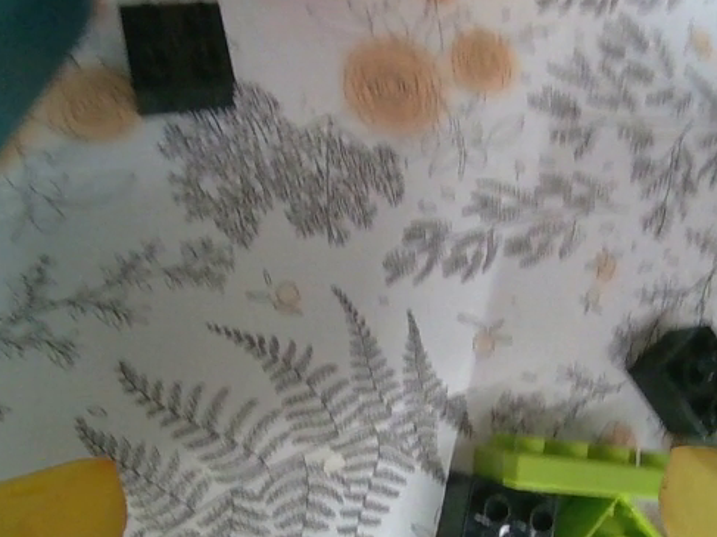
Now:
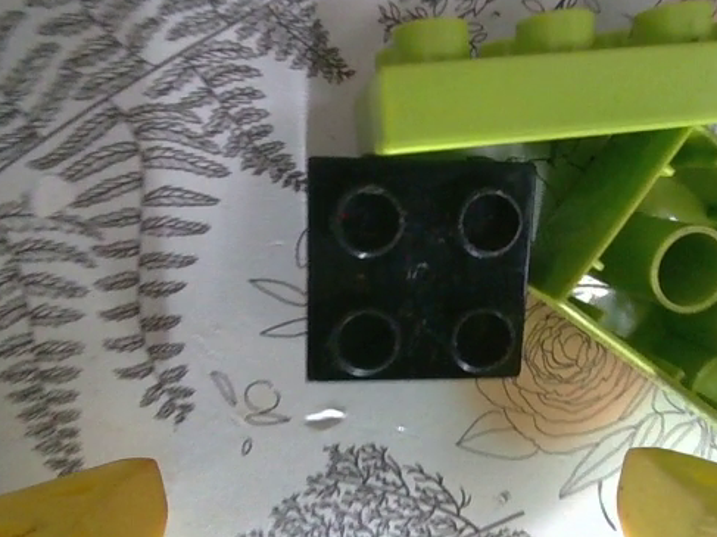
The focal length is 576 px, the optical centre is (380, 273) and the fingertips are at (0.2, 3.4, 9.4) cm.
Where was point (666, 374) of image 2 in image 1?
out of view
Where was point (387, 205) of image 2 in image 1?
[504, 505]
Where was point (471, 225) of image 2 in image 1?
[533, 521]
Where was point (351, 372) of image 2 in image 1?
out of view
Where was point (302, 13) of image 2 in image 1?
[460, 404]
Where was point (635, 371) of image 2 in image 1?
out of view
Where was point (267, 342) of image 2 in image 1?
out of view
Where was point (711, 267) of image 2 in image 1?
out of view
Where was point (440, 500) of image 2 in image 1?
out of view
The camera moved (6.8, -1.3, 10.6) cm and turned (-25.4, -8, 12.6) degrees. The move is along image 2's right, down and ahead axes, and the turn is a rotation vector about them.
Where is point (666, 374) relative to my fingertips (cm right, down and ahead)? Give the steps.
Same point in image 1: out of view, so can't triangulate
Depth ≈ 8.9 cm
Right of the camera = (x − centre x) × depth / focal length = (666 − 380) × 8.9 / 576 = 4.4 cm
Down from the camera = (y − centre y) × depth / focal length = (374 − 273) × 8.9 / 576 = 1.6 cm
From the fingertips = (right, down, depth) − fingertips = (4.4, 1.6, 8.9) − (0.2, 3.4, 9.4) = (4.2, -1.8, -0.5) cm
Is that point where the fingertips would close? maybe
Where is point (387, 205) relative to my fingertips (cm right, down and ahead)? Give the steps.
Same point in image 1: (504, 505)
Lens distortion: small
Corrected for the turn = (504, 505) rotated by (25.4, 8, -12.6) degrees = (601, 203)
Parallax in x = 601 − 387 = 214 px
Pixels from centre = 601 − 380 = 221 px
Depth = (focal length × move right − pixels from centre × move ahead) / parallax = (576 × 6.8 − 221 × 10.6) / 214 = (3916.8 − 2342.6) / 214 = 1574.2 / 214 = 7.4 cm
Right of the camera = (x − centre x) × depth / focal length = (387 − 380) × 7.4 / 576 = 0.1 cm
Down from the camera = (y − centre y) × depth / focal length = (205 − 273) × 7.4 / 576 = -0.9 cm
From the fingertips = (right, down, depth) − fingertips = (0.1, -0.9, 7.4) − (0.2, 3.4, 9.4) = (-0.1, -4.3, -2.0) cm
Is that point where the fingertips would close? no
